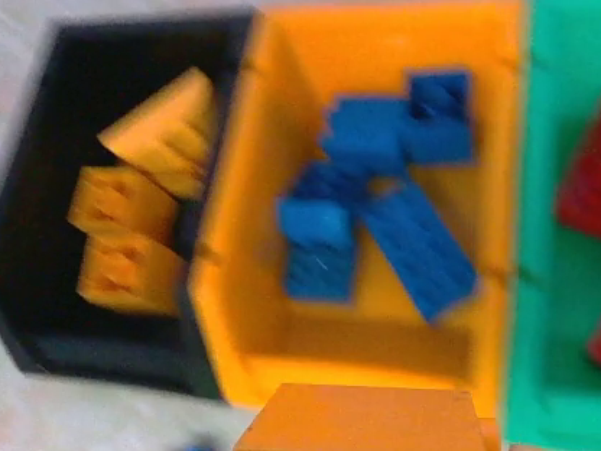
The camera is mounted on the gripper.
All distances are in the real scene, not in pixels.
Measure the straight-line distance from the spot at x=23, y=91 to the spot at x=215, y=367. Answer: 28.8 cm or so.
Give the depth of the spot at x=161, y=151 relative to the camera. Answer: The depth is 30.3 cm.
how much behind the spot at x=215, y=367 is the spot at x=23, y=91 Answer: 18.2 cm, approximately.
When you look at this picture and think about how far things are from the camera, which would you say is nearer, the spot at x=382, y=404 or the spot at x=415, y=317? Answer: The spot at x=382, y=404.
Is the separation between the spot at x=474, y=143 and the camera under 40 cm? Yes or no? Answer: Yes.
